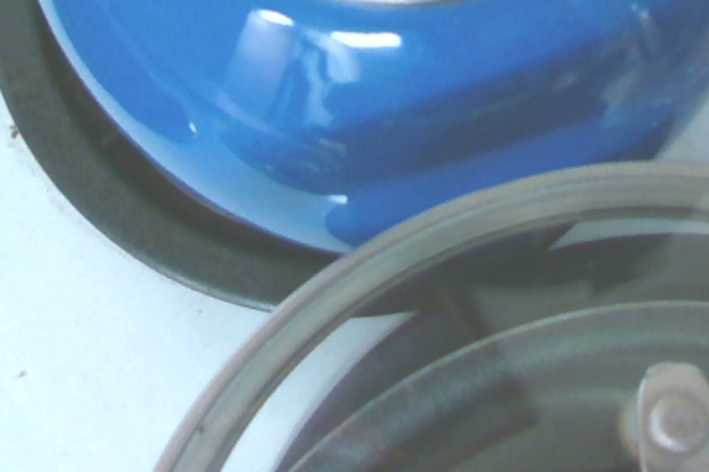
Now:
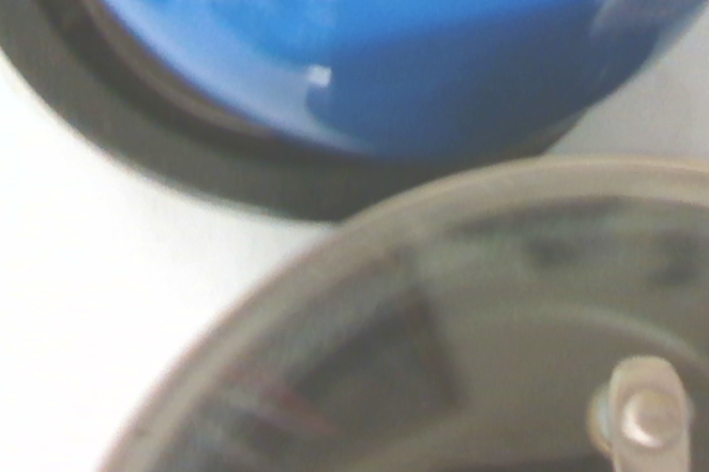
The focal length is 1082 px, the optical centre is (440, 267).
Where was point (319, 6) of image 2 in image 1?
[329, 137]
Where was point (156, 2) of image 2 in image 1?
[174, 141]
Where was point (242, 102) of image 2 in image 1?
[267, 222]
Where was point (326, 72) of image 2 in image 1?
[342, 192]
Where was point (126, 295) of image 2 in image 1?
[176, 399]
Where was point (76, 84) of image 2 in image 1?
[116, 202]
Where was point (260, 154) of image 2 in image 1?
[294, 253]
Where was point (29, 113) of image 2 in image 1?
[74, 231]
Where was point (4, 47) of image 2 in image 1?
[47, 172]
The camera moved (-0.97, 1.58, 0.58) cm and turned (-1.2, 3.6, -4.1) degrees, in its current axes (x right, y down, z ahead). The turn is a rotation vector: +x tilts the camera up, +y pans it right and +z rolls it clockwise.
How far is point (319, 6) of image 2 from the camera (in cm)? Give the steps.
Same point in image 1: (329, 137)
Lens distortion: small
With the camera's turn undone = (329, 137) rotated by (1.2, -3.6, 4.1) degrees = (270, 103)
Disparity in y = 103 - 6 = 97 px
Pixels from centre = 103 - 267 = -164 px
Depth = (focal length * move down - pixels from centre * move ahead) / disparity = (1082 * 1.58 - (-164) * 0.58) / 97 = (1709.56 - (-95.12)) / 97 = 1804.68 / 97 = 18.6 cm
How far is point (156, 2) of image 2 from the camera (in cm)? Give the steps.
Same point in image 1: (174, 141)
Lens distortion: small
With the camera's turn undone = (174, 141) rotated by (1.2, -3.6, 4.1) degrees = (111, 94)
Disparity in y = 94 - 2 = 92 px
Pixels from centre = 94 - 267 = -173 px
Depth = (focal length * move down - pixels from centre * move ahead) / disparity = (1082 * 1.58 - (-173) * 0.58) / 92 = (1709.56 - (-100.34)) / 92 = 1809.9 / 92 = 19.7 cm
